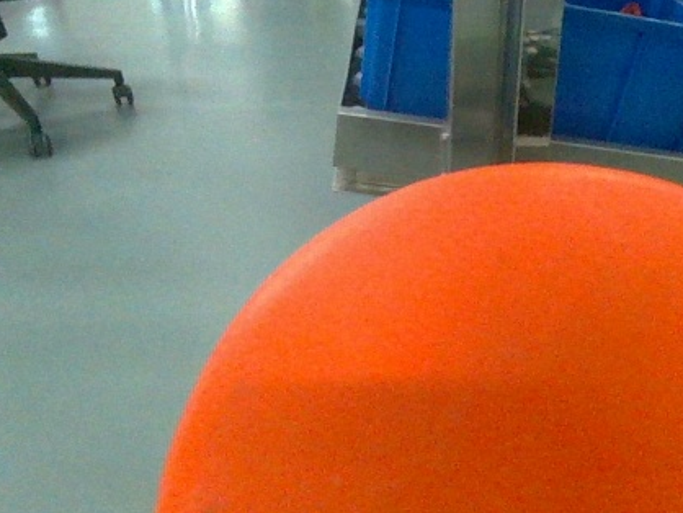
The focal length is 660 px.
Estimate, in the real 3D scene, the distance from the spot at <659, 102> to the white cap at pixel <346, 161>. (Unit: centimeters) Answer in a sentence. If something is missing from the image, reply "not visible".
not visible
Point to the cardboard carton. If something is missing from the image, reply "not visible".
not visible
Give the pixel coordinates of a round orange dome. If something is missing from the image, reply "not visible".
<556, 407>
